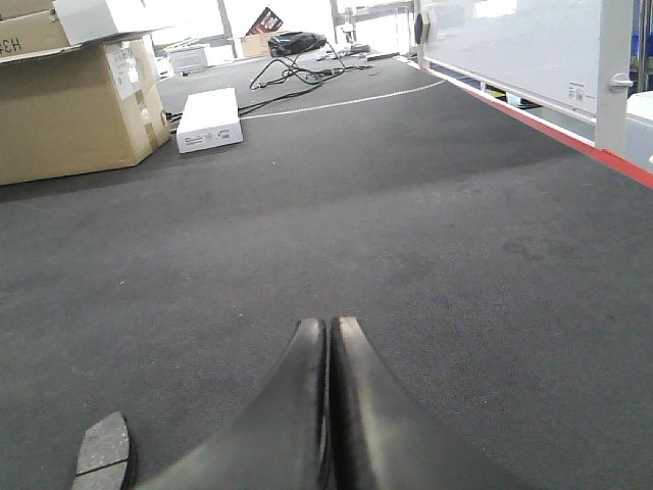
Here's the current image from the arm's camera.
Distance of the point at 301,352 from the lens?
About 4.1 in.

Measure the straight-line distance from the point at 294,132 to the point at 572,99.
About 22.2 in.

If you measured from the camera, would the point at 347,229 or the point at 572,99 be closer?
The point at 347,229.

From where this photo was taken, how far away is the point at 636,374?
About 13.3 in.

